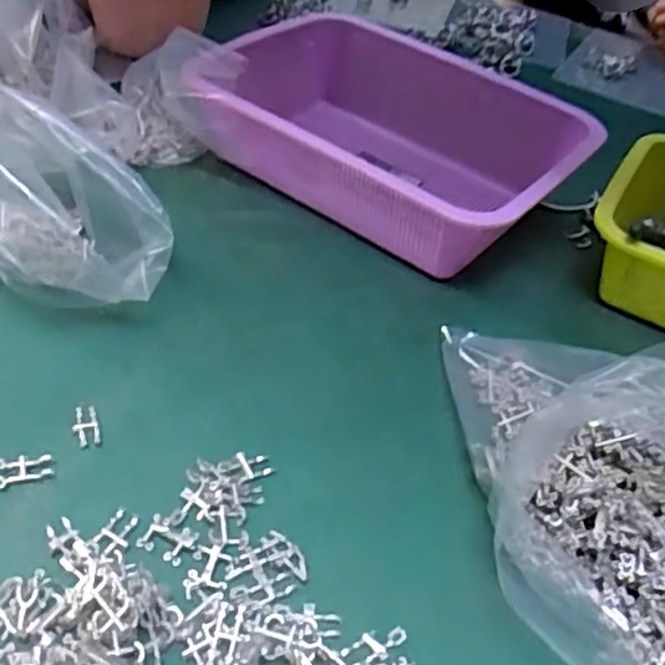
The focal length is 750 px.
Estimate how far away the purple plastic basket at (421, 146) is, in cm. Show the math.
Endpoints: (221, 47), (538, 205)
Real size ≈ 28.9 cm
Size in pixels = √((538 - 221)² + (205 - 47)²) = 354 px
Distance = focal length × real size / size in pixels = 750 × 28.9 / 354 = 61.2 cm
